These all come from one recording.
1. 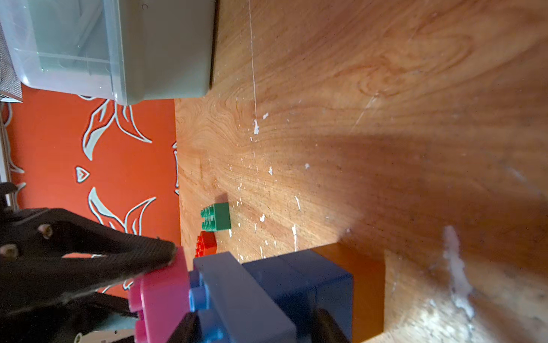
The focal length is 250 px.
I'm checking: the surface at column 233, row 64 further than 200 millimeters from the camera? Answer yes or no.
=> yes
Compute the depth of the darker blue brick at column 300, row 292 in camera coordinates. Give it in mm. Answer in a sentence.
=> I'd estimate 95 millimeters.
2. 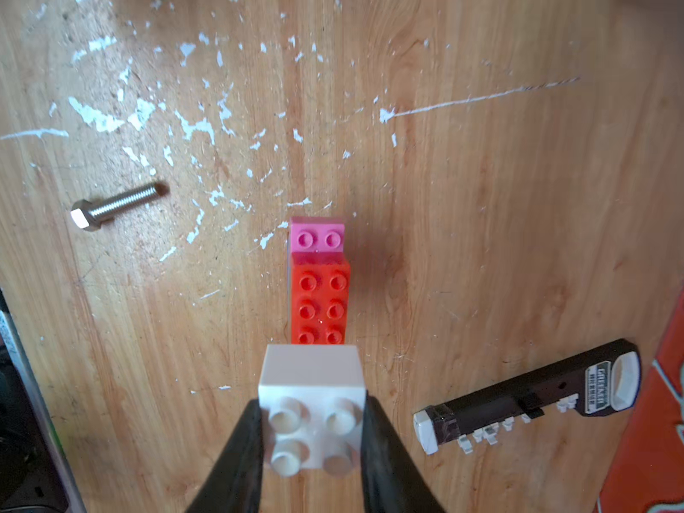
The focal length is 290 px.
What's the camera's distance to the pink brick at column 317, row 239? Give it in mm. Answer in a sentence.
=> It's roughly 170 millimeters from the lens.
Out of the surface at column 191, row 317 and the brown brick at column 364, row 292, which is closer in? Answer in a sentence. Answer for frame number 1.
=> The surface at column 191, row 317 is closer.
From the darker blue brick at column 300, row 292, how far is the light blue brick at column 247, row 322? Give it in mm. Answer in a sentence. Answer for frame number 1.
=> My estimate is 28 millimeters.
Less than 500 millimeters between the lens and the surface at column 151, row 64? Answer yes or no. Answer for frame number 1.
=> yes
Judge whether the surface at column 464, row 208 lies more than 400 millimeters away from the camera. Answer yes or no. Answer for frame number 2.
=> no
